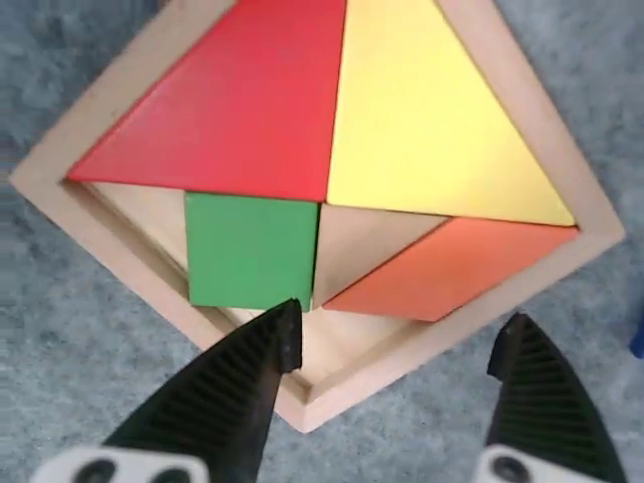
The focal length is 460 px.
What depth does the camera see the yellow triangle at <423, 130> at? Reply in plain English.
The distance between the lens and the yellow triangle at <423, 130> is 12.3 cm.

Any idea how wide the green square is? Reply in plain English.
To fit around the green square, the fingers should spread 3.9 cm.

Camera-to-red triangle at <251, 102> range? Reply in plain English.
Seen from the camera, the red triangle at <251, 102> lies at a depth of 12.0 cm.

what's the real distance the yellow triangle at <423, 130> to the red triangle at <251, 102>
Reply in plain English.
The red triangle at <251, 102> lies at a distance from the yellow triangle at <423, 130> of about 4.6 cm.

